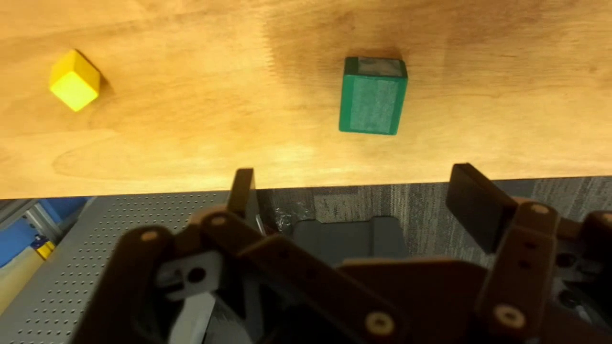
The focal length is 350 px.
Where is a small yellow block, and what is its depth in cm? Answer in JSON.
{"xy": [75, 75], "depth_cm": 24.1}
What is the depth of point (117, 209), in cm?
109.0
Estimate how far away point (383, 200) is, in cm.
121.8
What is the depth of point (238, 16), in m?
0.221
